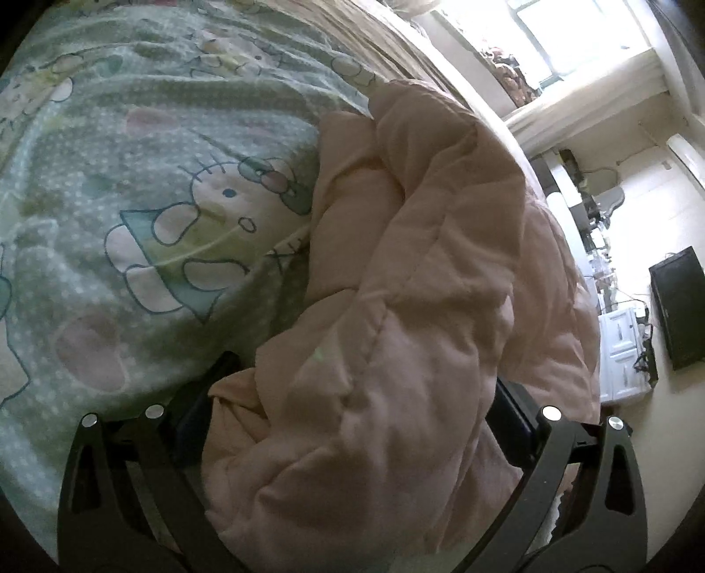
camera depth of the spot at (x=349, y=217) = 118 mm
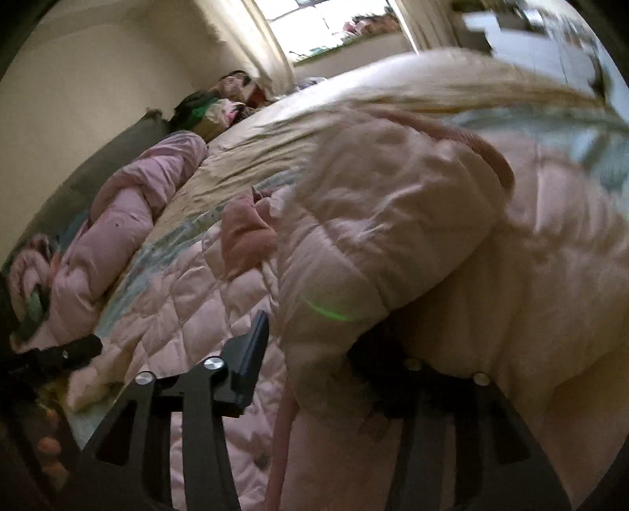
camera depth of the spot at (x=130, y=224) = 682 mm
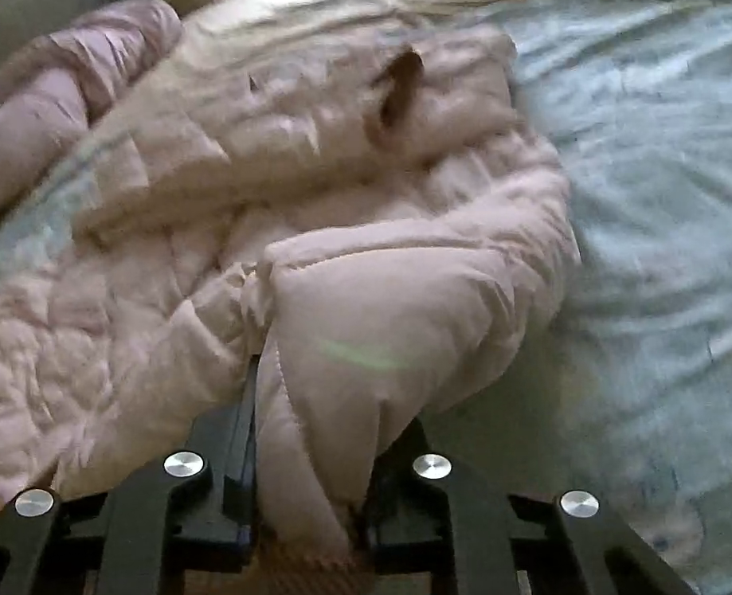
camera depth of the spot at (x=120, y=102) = 1107 mm
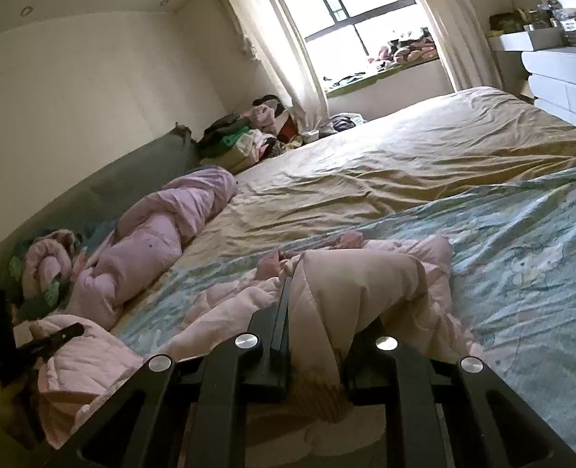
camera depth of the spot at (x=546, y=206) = 332 mm
